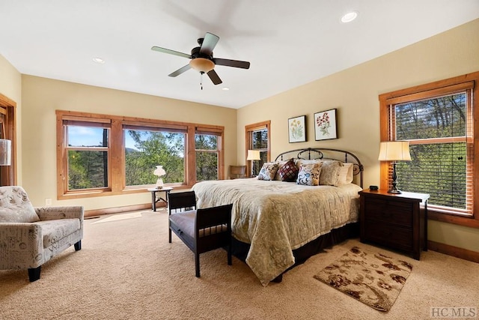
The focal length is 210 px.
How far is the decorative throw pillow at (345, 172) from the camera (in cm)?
329.3
